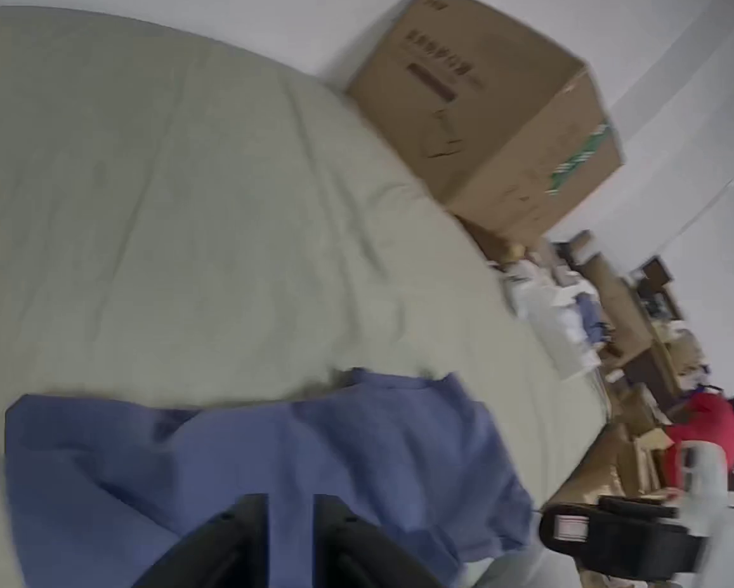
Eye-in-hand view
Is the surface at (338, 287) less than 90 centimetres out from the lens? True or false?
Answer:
True.
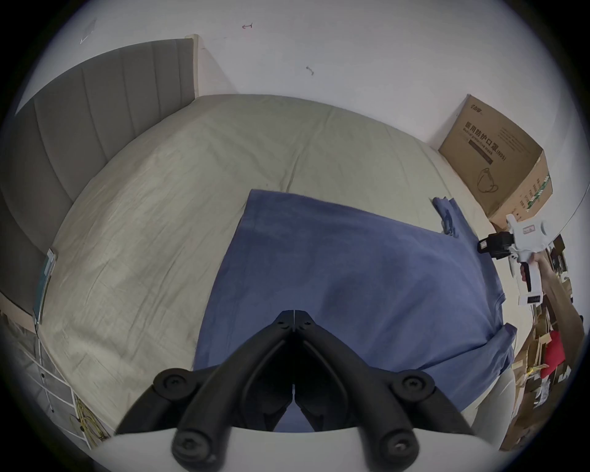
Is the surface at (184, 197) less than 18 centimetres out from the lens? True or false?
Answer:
False.
